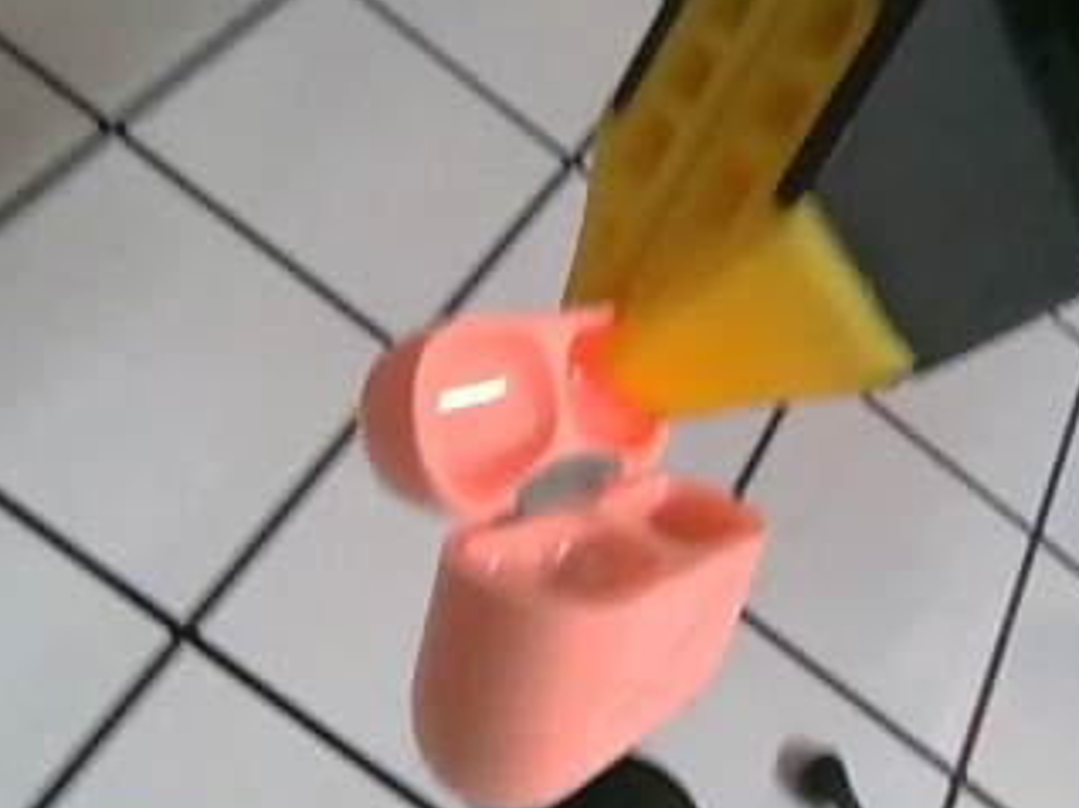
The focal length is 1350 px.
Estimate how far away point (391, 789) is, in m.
0.313
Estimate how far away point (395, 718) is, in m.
0.322
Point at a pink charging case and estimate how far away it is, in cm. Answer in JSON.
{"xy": [578, 626], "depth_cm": 13.5}
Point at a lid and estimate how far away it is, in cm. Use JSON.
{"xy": [480, 405], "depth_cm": 15.2}
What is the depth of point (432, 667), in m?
0.141
